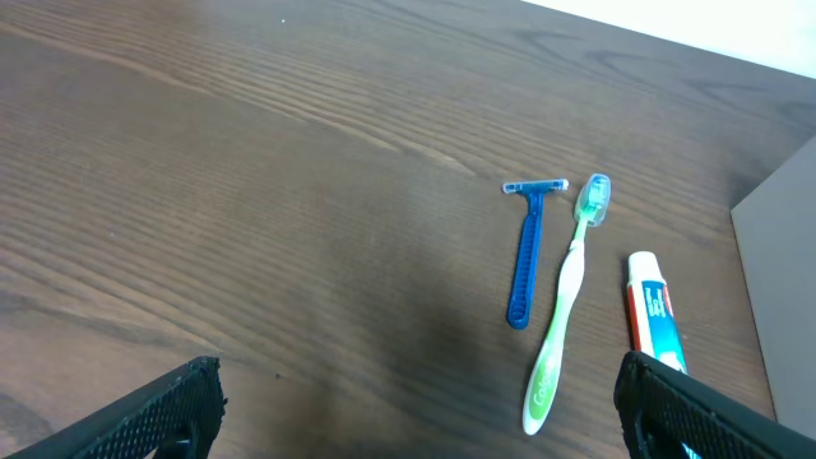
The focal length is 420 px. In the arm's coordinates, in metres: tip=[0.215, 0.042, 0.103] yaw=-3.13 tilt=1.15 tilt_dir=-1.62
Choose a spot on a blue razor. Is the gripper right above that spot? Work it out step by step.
Blue razor: pixel (531, 190)
Spot straight below the gripper: below the picture
Error right in the picture ≈ 0.103 m
Error up in the picture ≈ 0.178 m
Picture right, in the arm's axes = (cos(yaw), sin(yaw)) = (cos(-3.13), sin(-3.13)) = (-1.000, -0.012)
Picture up, in the arm's axes = (-sin(yaw), cos(yaw)) = (0.012, -1.000)
Move = error right × picture right + error up × picture up = 0.103 × (-1.000, -0.012) + 0.178 × (0.012, -1.000) = (-0.101, -0.179) m
Goal = tip + move = (0.215, 0.042) + (-0.101, -0.179) = (0.114, -0.137) m
Length of the move = √((-0.101)² + (-0.179)²) = 0.206 m
Lined up (within 0.02 m)? 0.206 ≥ 0.02, so no
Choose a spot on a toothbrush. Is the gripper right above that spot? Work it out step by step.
Toothbrush: pixel (593, 198)
Spot straight below the gripper: below the picture
Error right in the picture ≈ 0.142 m
Error up in the picture ≈ 0.165 m
Picture right, in the arm's axes = (cos(yaw), sin(yaw)) = (cos(-3.13), sin(-3.13)) = (-1.000, -0.012)
Picture up, in the arm's axes = (-sin(yaw), cos(yaw)) = (0.012, -1.000)
Move = error right × picture right + error up × picture up = 0.142 × (-1.000, -0.012) + 0.165 × (0.012, -1.000) = (-0.140, -0.167) m
Goal = tip + move = (0.215, 0.042) + (-0.140, -0.167) = (0.075, -0.125) m
Length of the move = √((-0.140)² + (-0.167)²) = 0.218 m
Lined up (within 0.02 m)? 0.218 ≥ 0.02, so no
